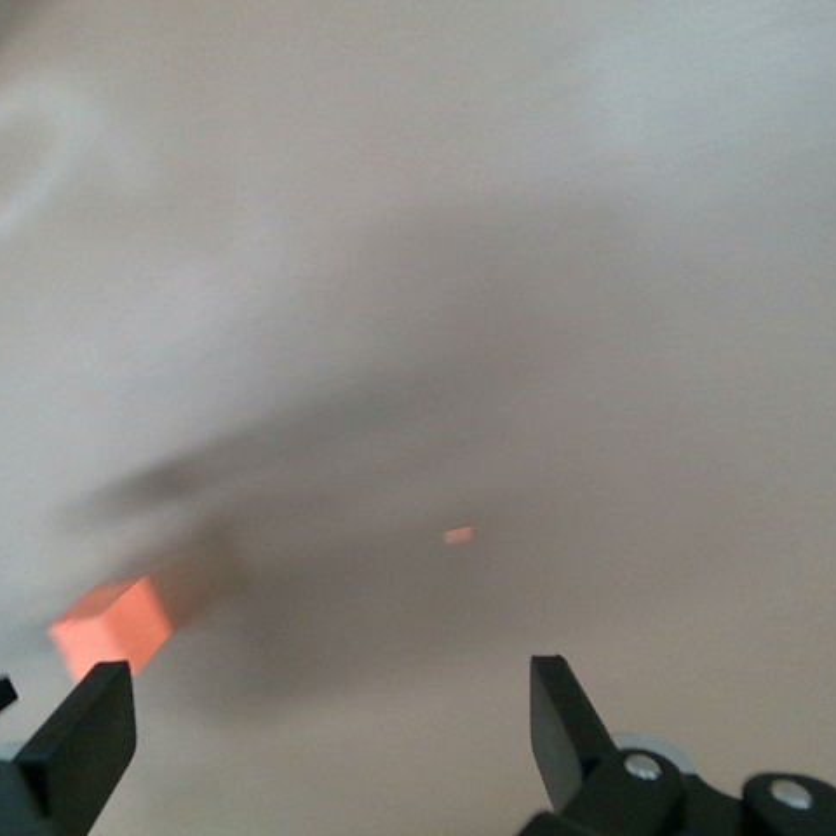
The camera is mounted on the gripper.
tool tip to the orange block seen at (119,622) ... 44.8 centimetres
